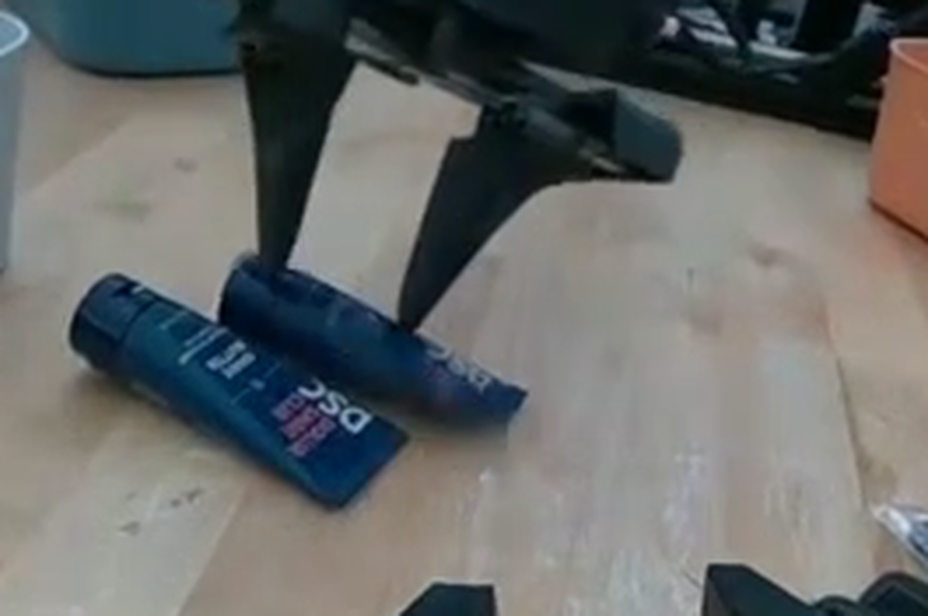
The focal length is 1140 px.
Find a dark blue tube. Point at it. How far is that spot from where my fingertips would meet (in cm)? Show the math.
Where the fingertips would meet: pixel (594, 605), depth ≈ 11.0 cm
Dark blue tube: pixel (243, 393), depth ≈ 33.3 cm
Ahead = object depth - fingertip depth = 33.3 - 11.0 = 22.3 cm
Right of the fingertips ≈ -8.2 cm
Down from the fingertips ≈ -2.3 cm
Straight-line distance = √(ahead² + right² + down²) = √(22.3² + (-8.2)² + (-2.3)²) = 23.9 cm
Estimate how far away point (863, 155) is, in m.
0.673
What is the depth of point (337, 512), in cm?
32.2
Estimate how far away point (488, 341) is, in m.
0.419
